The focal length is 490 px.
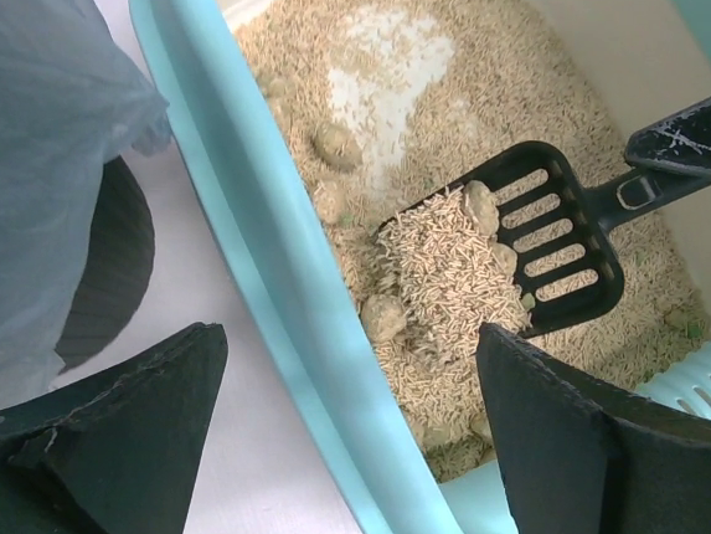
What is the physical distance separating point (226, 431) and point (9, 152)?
0.819 feet

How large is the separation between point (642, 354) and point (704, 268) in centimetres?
7.9

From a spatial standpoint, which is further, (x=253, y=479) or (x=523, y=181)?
(x=253, y=479)

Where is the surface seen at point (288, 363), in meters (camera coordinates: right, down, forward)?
(-0.034, 0.049, 0.246)

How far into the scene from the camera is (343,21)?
0.38 m

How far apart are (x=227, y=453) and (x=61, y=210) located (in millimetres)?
231

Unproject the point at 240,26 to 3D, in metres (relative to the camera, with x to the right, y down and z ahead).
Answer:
(-0.088, -0.184, 0.371)

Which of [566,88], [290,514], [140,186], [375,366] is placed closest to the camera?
[375,366]

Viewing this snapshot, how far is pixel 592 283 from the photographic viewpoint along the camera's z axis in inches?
10.25

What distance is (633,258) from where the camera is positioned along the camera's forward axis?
1.202 feet

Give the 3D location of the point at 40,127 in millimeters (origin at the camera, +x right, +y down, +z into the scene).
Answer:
(-83, -37, 125)

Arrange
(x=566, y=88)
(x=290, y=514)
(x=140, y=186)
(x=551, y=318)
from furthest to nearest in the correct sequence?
(x=566, y=88), (x=140, y=186), (x=290, y=514), (x=551, y=318)

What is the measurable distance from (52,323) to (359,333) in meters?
0.12

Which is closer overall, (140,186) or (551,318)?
(551,318)

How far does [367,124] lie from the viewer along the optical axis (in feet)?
1.22

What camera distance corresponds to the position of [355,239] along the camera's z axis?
34.3cm

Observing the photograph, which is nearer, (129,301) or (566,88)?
(129,301)

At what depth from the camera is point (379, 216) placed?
14.00 inches

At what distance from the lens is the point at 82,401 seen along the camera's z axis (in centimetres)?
8.3

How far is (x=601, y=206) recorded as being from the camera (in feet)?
0.81

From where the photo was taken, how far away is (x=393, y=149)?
14.58 inches

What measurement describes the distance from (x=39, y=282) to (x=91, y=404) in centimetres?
7.0

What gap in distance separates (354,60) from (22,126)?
0.985ft
